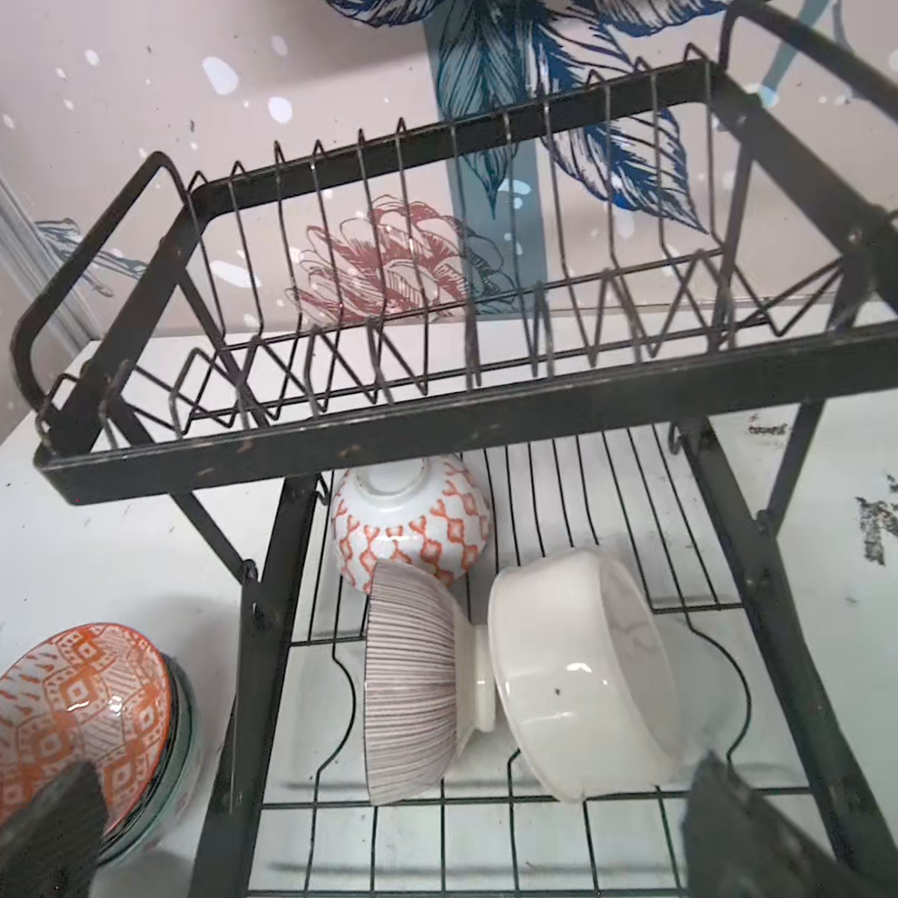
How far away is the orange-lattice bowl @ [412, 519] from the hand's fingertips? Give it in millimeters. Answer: Around 269 mm.
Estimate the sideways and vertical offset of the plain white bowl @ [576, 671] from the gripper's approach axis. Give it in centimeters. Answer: Right by 7.8 cm, down by 10.0 cm.
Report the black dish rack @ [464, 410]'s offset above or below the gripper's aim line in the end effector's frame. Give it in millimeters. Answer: Up by 26 mm.
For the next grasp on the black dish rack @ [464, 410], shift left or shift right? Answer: Right.
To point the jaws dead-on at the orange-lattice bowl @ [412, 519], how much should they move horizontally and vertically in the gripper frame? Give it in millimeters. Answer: Right by 15 mm, down by 110 mm.
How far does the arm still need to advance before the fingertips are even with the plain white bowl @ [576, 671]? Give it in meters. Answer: Around 0.119 m.
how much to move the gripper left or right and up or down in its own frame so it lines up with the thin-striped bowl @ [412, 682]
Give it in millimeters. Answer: Right by 10 mm, down by 112 mm.
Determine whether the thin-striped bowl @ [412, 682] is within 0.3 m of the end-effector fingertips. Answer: Yes.
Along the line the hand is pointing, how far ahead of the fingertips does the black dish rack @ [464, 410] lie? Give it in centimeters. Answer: Around 8.4 cm.
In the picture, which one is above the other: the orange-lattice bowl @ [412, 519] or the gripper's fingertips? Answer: The orange-lattice bowl @ [412, 519].
